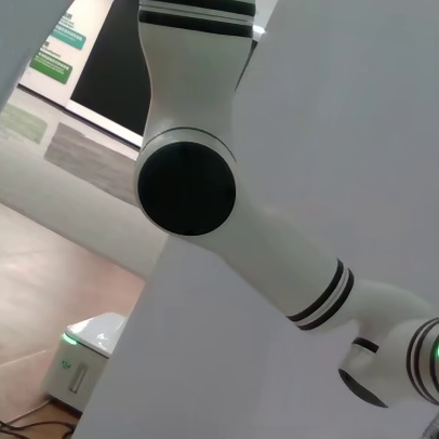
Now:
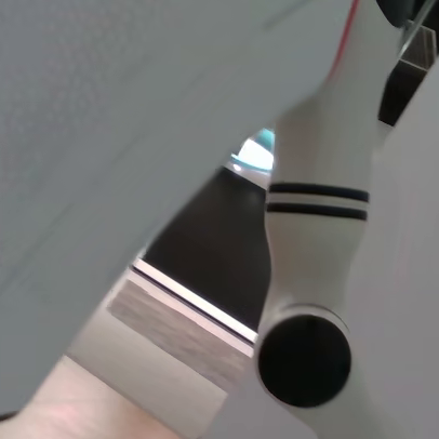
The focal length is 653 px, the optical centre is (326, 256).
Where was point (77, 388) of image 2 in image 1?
[27, 240]
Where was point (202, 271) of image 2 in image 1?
[138, 109]
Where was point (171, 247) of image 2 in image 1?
[100, 84]
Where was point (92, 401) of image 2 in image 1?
[45, 251]
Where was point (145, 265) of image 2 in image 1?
[75, 106]
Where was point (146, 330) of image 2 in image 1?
[89, 175]
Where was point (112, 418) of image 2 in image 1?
[69, 266]
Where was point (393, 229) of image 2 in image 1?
[321, 49]
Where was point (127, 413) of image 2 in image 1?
[83, 260]
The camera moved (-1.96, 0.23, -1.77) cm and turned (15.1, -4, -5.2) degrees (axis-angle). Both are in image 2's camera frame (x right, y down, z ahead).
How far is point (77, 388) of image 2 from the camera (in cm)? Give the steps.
Match in image 1: (27, 240)
Lens distortion: small
With the camera's turn undone = (27, 240) rotated by (-15.1, 4, 5.2) degrees = (69, 388)
Disparity in x = 69 − 77 = -8 px, too small to triangulate
Depth ≈ 256.2 cm
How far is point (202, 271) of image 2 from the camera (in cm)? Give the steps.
Match in image 1: (138, 109)
Lens distortion: small
With the camera's turn undone = (138, 109) rotated by (-15.1, 4, 5.2) degrees = (197, 271)
Disparity in x = 197 − 202 = -5 px, too small to triangulate
Depth ≈ 363.5 cm
